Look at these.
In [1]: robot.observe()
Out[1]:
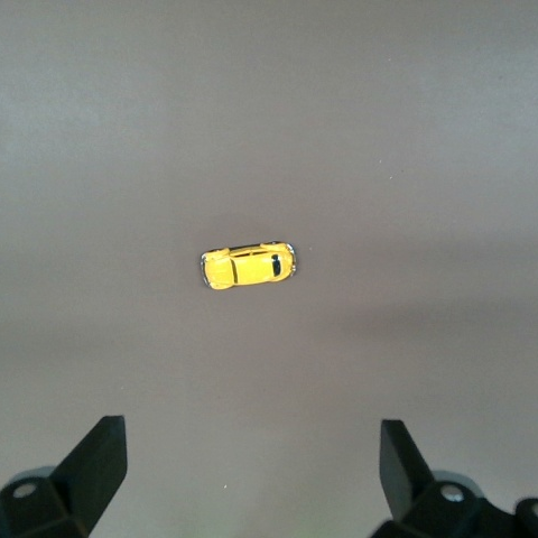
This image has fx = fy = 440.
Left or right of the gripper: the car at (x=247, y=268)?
left
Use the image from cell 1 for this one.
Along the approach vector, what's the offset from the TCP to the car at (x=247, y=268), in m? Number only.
0.344
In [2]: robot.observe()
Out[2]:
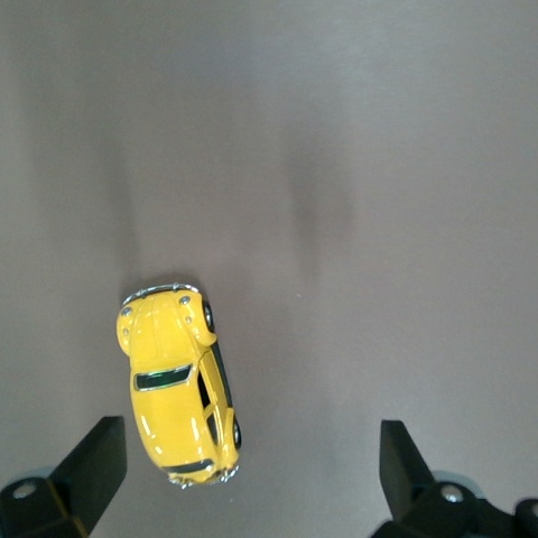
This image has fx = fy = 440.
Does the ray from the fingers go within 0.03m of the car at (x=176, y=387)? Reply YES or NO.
NO
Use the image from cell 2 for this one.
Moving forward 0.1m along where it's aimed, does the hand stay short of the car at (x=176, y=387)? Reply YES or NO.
NO
